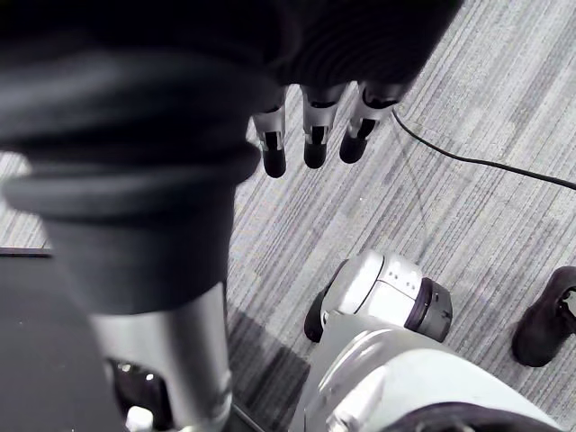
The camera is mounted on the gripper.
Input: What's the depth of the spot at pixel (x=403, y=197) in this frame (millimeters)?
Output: about 544 millimeters
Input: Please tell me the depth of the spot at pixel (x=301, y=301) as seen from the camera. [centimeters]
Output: about 58.6 centimeters
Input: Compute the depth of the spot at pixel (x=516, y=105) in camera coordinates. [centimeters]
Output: about 50.0 centimeters
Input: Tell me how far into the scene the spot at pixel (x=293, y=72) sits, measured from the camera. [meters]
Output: about 0.071 meters
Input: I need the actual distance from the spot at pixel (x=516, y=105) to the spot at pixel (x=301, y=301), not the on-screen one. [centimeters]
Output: about 55.9 centimeters
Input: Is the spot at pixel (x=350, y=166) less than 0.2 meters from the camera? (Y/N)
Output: N
